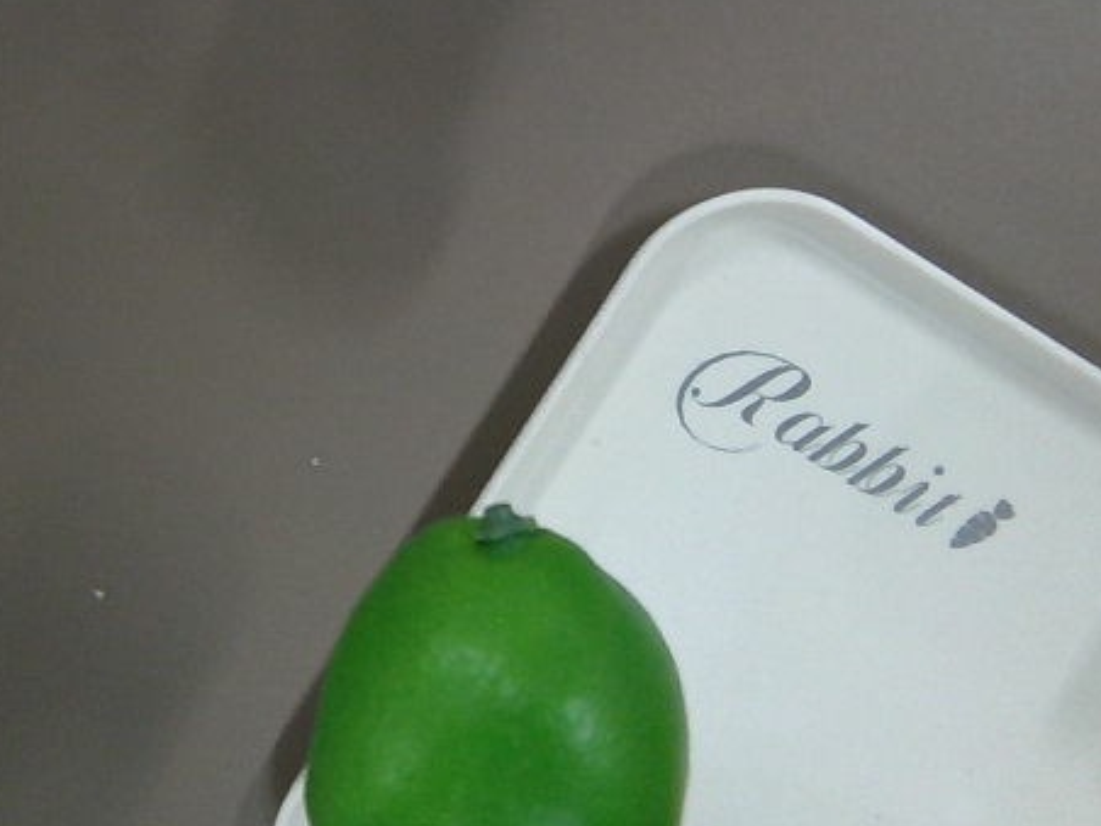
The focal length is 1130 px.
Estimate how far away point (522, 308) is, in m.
0.273
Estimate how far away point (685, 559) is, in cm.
28.2
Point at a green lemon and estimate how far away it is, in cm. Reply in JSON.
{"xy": [500, 724], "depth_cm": 14.1}
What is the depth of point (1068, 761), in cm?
29.3
